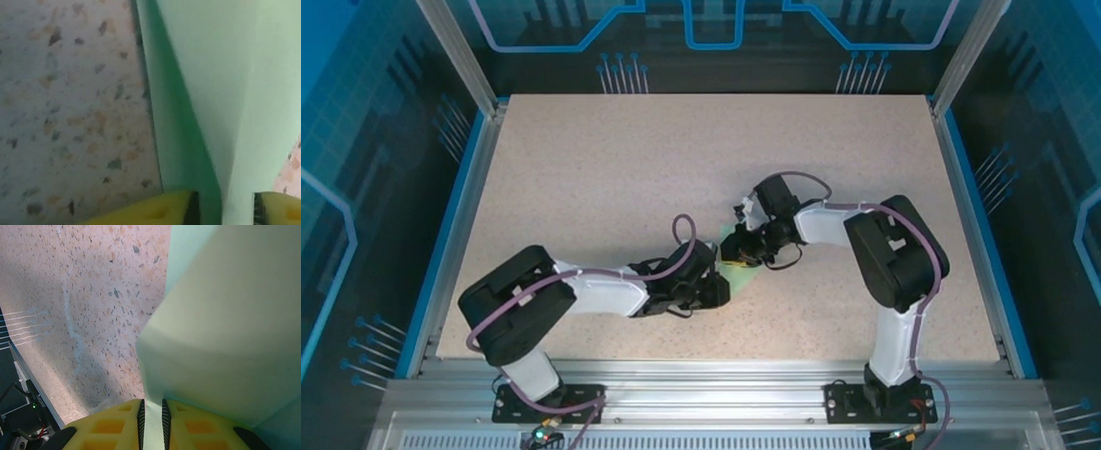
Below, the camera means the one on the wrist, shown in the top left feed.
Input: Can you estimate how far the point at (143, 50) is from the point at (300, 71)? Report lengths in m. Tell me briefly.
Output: About 0.044 metres.
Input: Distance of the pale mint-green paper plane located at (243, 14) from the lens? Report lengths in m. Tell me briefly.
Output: 0.096 metres.
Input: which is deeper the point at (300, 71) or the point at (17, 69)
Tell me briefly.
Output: the point at (300, 71)
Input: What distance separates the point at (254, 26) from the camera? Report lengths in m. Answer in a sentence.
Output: I'd estimate 0.098 metres.
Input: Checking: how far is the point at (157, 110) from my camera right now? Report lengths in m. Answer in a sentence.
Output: It's roughly 0.092 metres from the lens.
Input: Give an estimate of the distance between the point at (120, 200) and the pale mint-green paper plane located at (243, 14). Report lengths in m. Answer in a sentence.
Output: My estimate is 0.049 metres.
